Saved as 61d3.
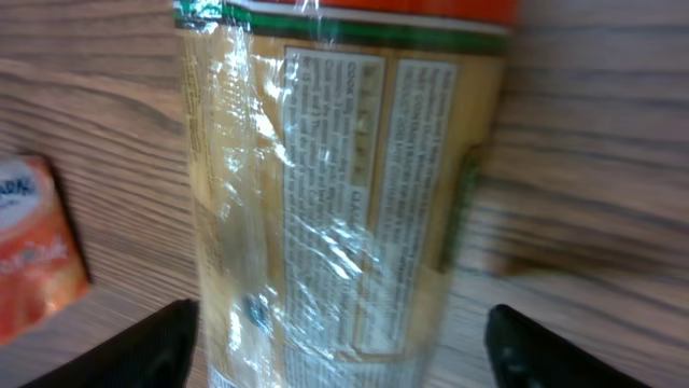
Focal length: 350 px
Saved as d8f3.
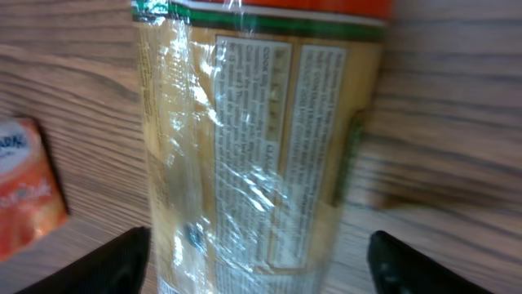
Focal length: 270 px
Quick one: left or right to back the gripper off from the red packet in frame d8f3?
Right
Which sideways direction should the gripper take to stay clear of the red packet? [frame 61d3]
Right
